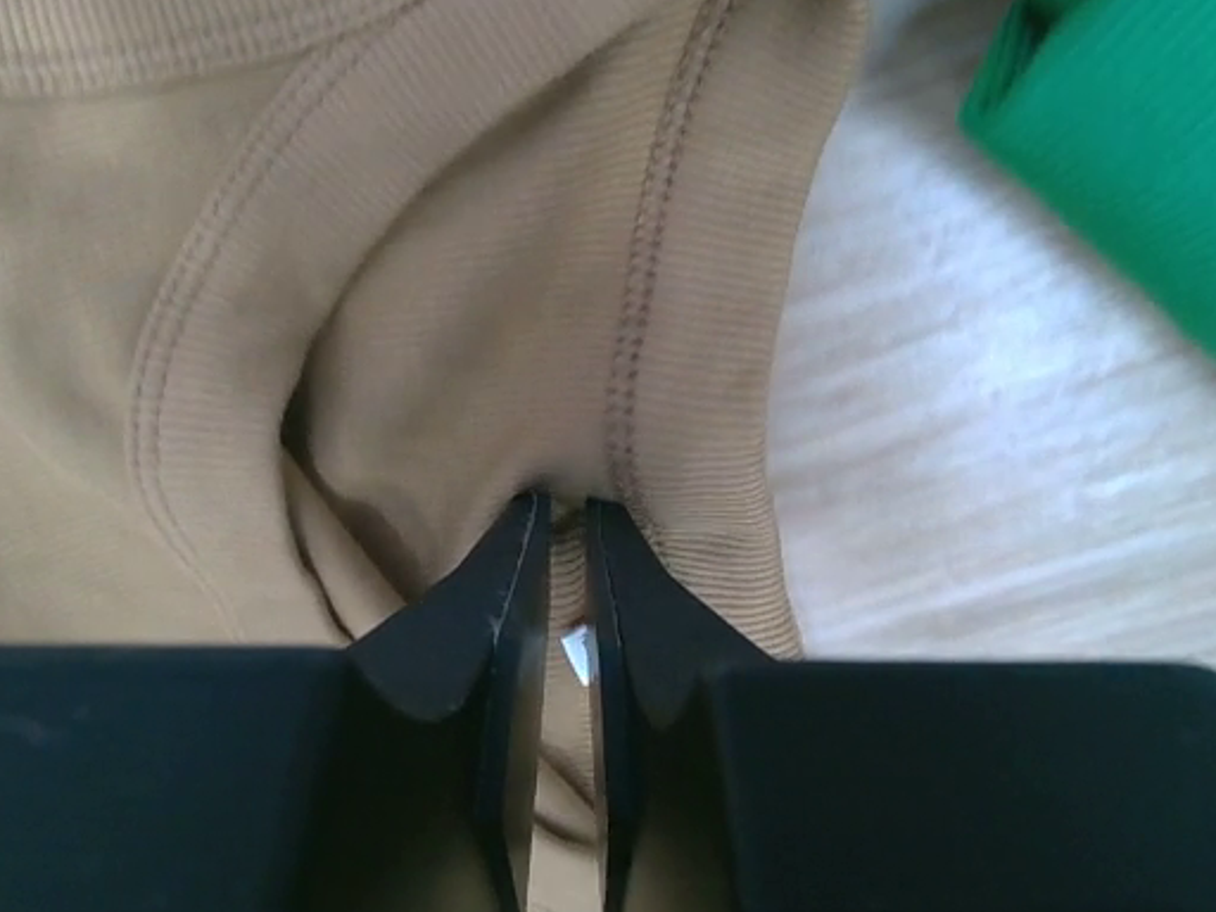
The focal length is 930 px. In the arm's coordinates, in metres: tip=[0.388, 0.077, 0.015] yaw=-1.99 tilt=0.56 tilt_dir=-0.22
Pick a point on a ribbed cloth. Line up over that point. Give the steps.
Ribbed cloth: at (1157, 77)
Spot straight below the gripper: (560, 526)
Offset right in the picture ≈ 0.063 m
Offset up in the picture ≈ 0.069 m
Picture right, in the arm's axes = (cos(yaw), sin(yaw)) = (cos(-1.99), sin(-1.99)) = (-0.407, -0.913)
Picture up, in the arm's axes = (-sin(yaw), cos(yaw)) = (0.913, -0.407)
Move = offset right * picture right + offset up * picture up = 0.063 * (-0.407, -0.913) + 0.069 * (0.913, -0.407) = (0.037, -0.086) m
Target = tip + move = (0.388, 0.077) + (0.037, -0.086) = (0.425, -0.009) m
Distance to move = sqrt(0.037^2 + (-0.086)^2) = 0.094 m
Lined up before moving (within 0.02 m)? 0.094 >= 0.02, so no
